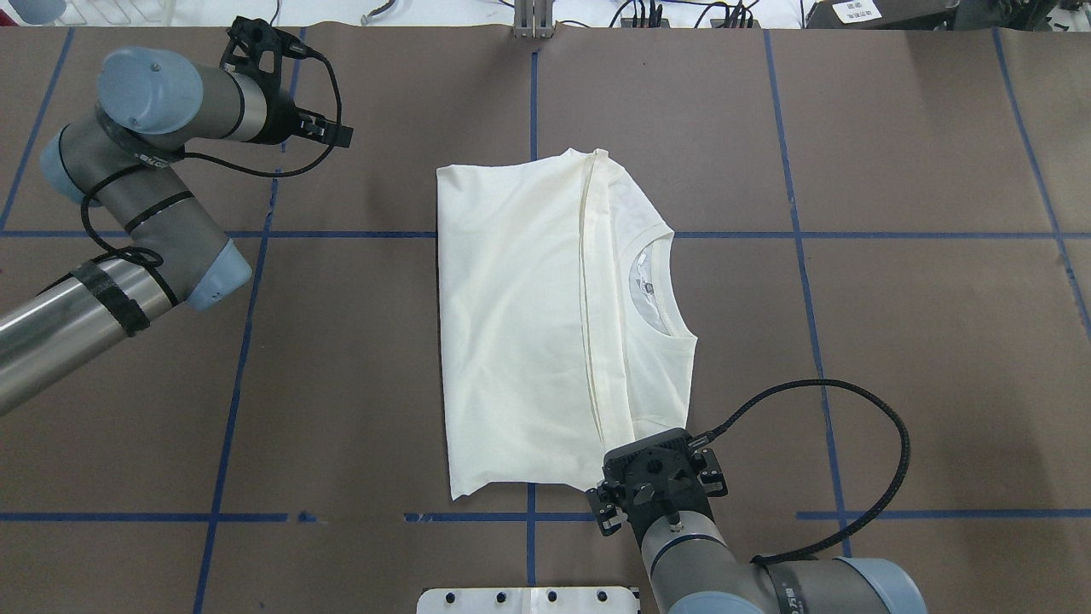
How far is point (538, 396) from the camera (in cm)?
80.0
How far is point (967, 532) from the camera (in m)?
0.757
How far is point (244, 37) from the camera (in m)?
0.665
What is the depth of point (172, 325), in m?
0.840
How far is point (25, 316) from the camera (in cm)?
53.5
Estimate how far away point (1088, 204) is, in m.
0.929
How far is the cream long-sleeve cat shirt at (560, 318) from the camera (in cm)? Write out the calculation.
Edges: (441, 332), (679, 304)
Real size ~ 34.0 cm
Size in pixels = sqrt((679 - 441)**2 + (332 - 304)**2) = 240 px
Focal length ~ 600 px
Distance = focal length * real size / size in pixels = 600 * 34.0 / 240 = 85.0 cm
